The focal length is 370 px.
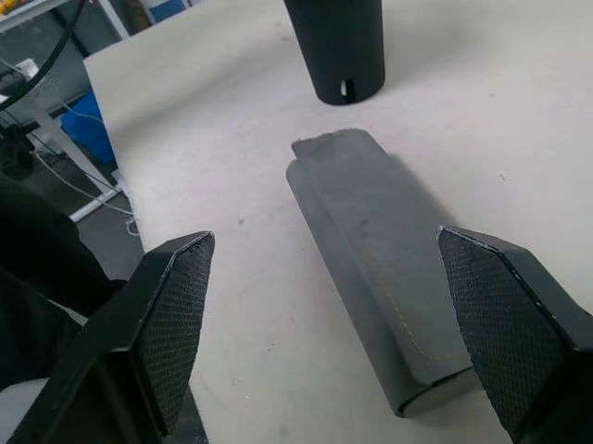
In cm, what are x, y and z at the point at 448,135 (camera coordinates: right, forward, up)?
(9.8, 22.8, 5.3)

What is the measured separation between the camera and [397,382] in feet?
0.412

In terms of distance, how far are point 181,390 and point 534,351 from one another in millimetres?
68

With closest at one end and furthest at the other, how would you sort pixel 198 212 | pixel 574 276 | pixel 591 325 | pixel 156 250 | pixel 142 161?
pixel 591 325 → pixel 156 250 → pixel 574 276 → pixel 198 212 → pixel 142 161

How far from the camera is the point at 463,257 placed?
0.294 feet

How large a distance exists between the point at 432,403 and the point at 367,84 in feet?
0.734

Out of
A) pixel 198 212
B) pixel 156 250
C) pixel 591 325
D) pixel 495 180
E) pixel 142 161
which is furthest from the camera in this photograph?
pixel 142 161

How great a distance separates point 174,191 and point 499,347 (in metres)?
0.251

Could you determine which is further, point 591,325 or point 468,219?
point 468,219

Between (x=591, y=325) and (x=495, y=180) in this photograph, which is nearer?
(x=591, y=325)

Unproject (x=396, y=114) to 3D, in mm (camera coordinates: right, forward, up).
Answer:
(74, 258, 75)

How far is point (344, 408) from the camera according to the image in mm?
142

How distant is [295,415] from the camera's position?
0.147 meters

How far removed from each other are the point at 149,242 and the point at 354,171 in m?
0.145

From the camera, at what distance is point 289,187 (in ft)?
0.792

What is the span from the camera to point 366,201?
18.3 cm

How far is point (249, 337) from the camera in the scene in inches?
7.01

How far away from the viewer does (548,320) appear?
0.061 metres

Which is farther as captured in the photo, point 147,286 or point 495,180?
point 495,180

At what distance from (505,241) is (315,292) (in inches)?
4.41

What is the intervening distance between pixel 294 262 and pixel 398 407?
9.3 centimetres

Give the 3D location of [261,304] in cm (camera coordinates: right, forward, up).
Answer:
(-1.6, 18.8, -4.4)

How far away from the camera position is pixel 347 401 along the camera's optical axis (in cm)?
14.3
